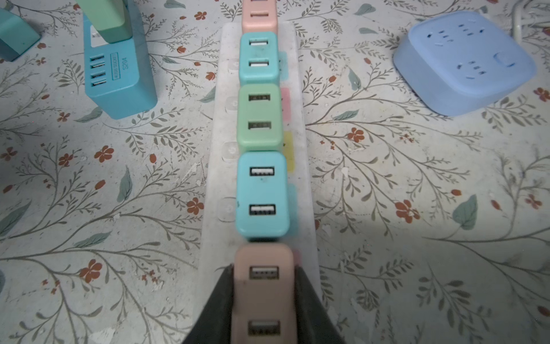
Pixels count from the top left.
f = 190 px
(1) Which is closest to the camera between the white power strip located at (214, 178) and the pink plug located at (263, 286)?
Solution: the pink plug
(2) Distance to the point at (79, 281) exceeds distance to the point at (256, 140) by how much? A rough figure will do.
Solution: 4 cm
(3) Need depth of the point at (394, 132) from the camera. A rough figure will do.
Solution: 19 cm
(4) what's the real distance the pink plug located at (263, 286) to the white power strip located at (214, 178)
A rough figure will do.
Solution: 8 cm
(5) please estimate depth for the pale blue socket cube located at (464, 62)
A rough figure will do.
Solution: 18 cm
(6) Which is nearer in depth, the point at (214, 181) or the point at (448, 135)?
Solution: the point at (214, 181)
